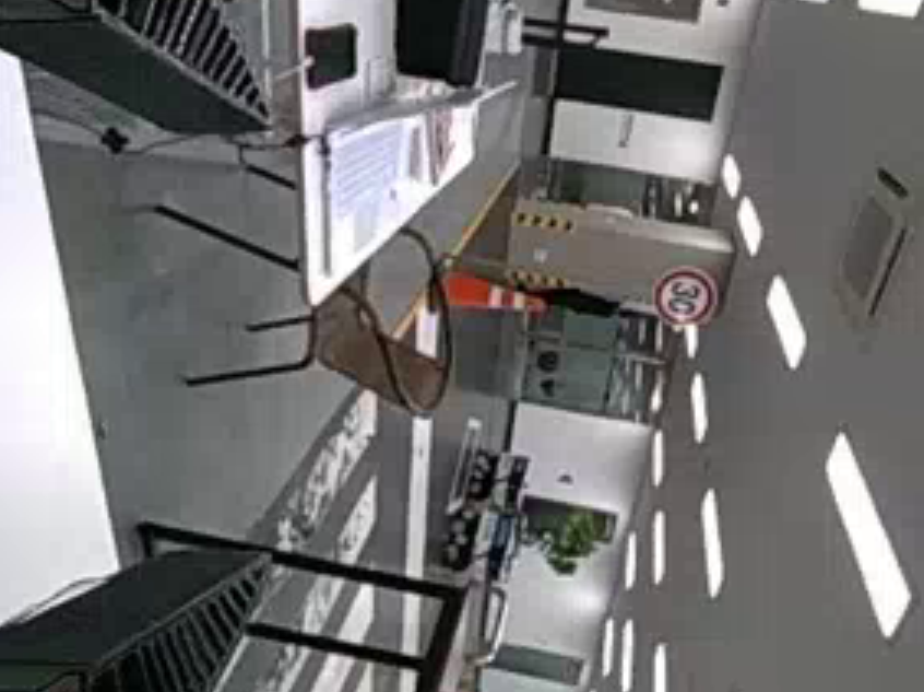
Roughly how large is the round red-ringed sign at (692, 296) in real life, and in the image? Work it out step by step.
Physical size ≈ 41.1 cm
Opposite edges: (656, 296), (715, 296)
Size in the image = 715 - 656 = 59 px
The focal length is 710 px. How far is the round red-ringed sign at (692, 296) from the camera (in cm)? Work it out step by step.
Distance from the camera = focal length × physical size / size in the image = 710 × 41.1 / 59 = 494.6 cm
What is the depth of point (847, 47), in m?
5.382
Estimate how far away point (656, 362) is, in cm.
1140.9
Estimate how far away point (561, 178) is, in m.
10.329
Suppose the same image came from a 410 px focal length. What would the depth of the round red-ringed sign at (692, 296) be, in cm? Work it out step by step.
Distance from the camera = focal length × physical size / size in the image = 410 × 41.1 / 59 = 285.6 cm
